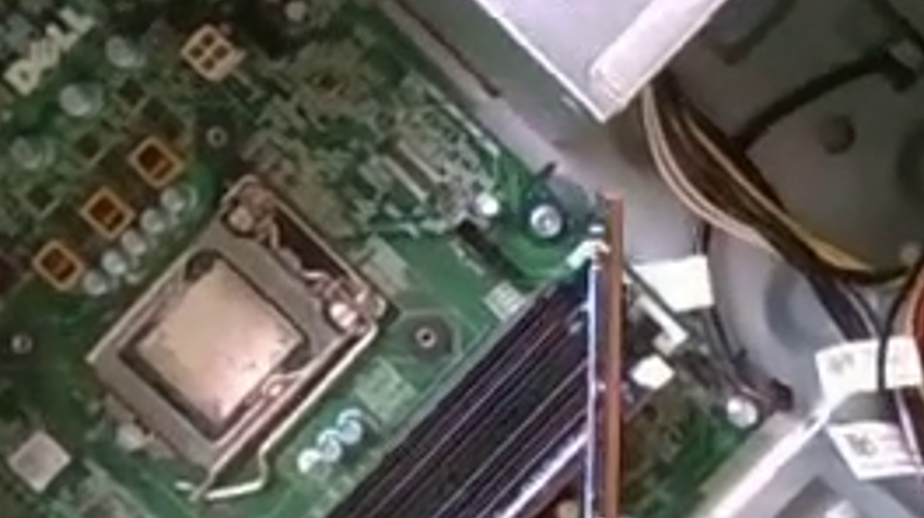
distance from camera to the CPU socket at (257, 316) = 14.1 in
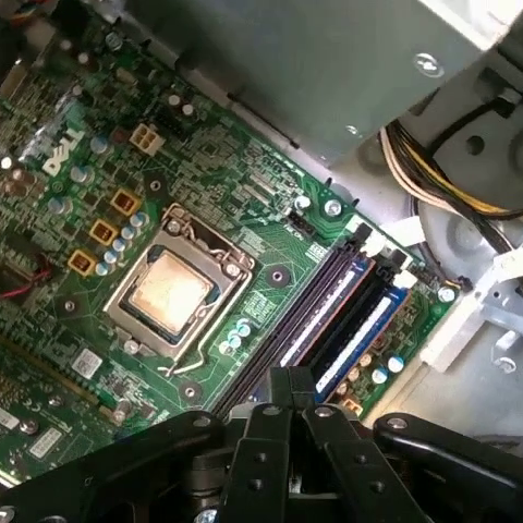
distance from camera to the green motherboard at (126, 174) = 8.3 in
